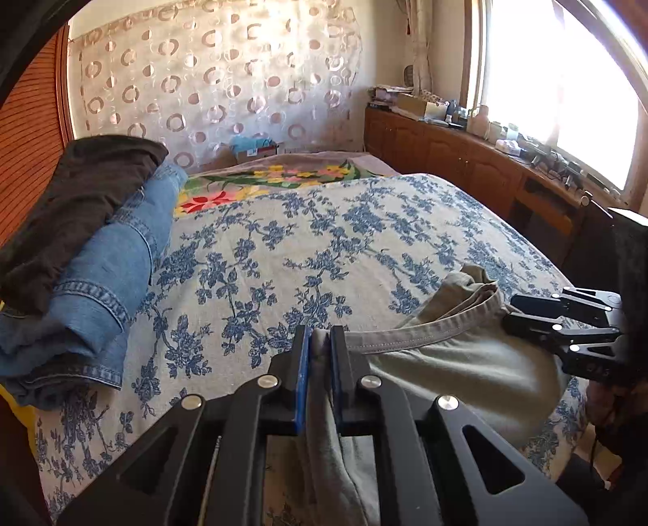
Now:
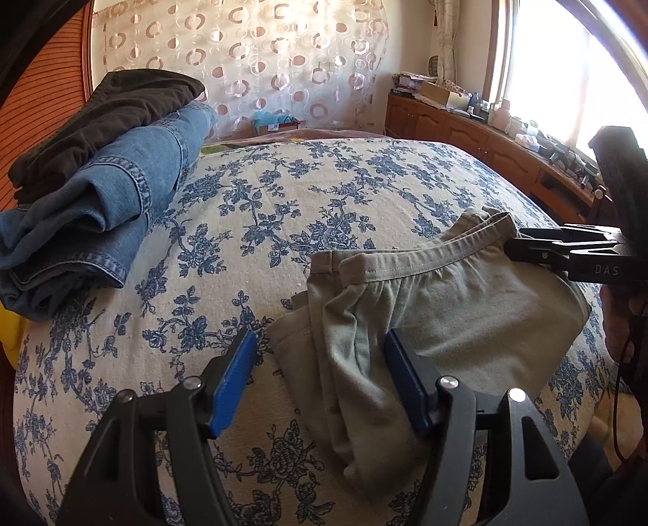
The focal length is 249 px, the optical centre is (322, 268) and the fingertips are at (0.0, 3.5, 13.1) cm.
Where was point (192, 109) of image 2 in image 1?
[157, 181]
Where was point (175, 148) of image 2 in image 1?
[142, 248]
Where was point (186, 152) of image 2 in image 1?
[154, 246]
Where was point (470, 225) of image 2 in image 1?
[453, 297]
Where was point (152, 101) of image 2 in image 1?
[112, 190]
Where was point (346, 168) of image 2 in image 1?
[322, 230]
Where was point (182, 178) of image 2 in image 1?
[156, 268]
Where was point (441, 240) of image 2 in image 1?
[420, 321]
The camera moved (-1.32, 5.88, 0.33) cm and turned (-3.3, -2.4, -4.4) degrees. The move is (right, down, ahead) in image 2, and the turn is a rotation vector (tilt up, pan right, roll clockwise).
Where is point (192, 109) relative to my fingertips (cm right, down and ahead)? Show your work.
Match in image 1: (157, 181)
Lens distortion: too large to triangulate
Depth by eye ≈ 20.4 cm
Right of the camera ≈ -14.2 cm
Down from the camera ≈ -17.5 cm
Offset = (right, down, depth) − fingertips = (-14.2, -17.5, 20.4) − (0.0, 3.5, 13.1) = (-14.2, -21.0, 7.3) cm
If I closed now, would that point be between the fingertips? no
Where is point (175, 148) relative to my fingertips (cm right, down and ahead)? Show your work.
Match in image 1: (142, 248)
Lens distortion: too large to triangulate
Depth by eye ≈ 15.2 cm
Right of the camera ≈ -11.3 cm
Down from the camera ≈ -9.3 cm
Offset = (right, down, depth) − fingertips = (-11.3, -9.3, 15.2) − (0.0, 3.5, 13.1) = (-11.3, -12.8, 2.1) cm
If I closed now, would that point be between the fingertips? no
